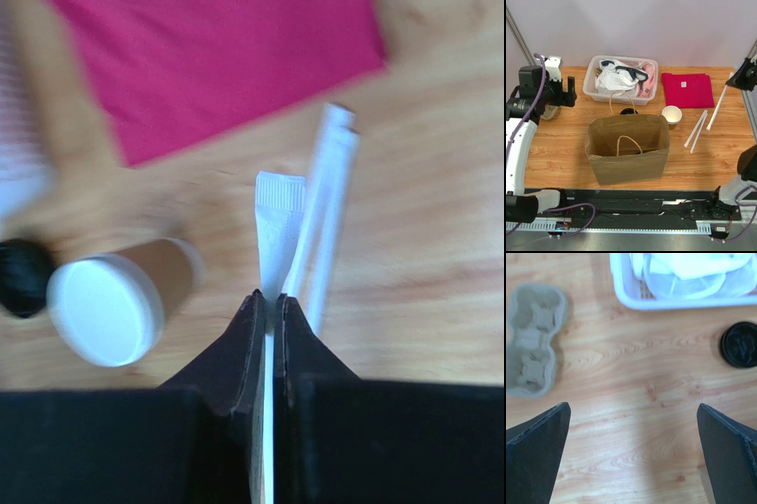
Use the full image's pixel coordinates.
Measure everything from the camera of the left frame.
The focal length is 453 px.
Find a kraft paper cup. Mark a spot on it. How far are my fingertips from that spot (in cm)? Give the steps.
Where the fingertips would meet: pixel (266, 302), depth: about 14.9 cm
Kraft paper cup: pixel (111, 305), depth: about 34.7 cm
Ahead = object depth - fingertip depth = 34.7 - 14.9 = 19.8 cm
Right of the fingertips: about -12.0 cm
Down from the fingertips: about 2.5 cm
Total distance = sqrt(ahead^2 + right^2 + down^2) = sqrt(19.8^2 + (-12.0)^2 + 2.5^2) = 23.3 cm
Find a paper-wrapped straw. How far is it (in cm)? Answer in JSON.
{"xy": [280, 216], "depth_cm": 13.6}
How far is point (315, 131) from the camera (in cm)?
35.7
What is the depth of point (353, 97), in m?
0.34
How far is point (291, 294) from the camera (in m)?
0.40
